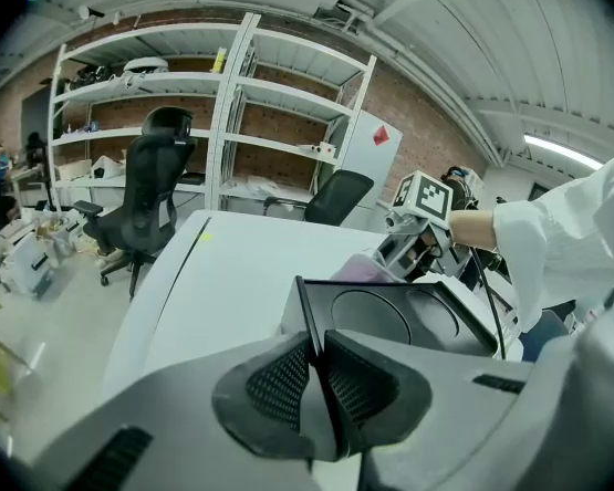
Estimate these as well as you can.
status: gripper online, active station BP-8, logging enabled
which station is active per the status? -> BP-8
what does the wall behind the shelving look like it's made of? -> brick
For my depth test, please say which of the point @ [404, 313] and the point at [363, 149] is the farther object. -> The point at [363, 149], by depth.
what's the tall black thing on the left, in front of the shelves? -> an office chair
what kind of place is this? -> a workshop or lab room
